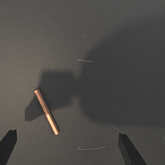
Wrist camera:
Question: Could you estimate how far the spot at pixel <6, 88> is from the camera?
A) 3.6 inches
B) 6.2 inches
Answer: B)

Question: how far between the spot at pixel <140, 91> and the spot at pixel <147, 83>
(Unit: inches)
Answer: 0.3 inches

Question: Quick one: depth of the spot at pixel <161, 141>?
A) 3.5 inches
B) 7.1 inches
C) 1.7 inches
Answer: B)

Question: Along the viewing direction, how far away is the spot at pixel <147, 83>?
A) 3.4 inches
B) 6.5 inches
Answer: B)

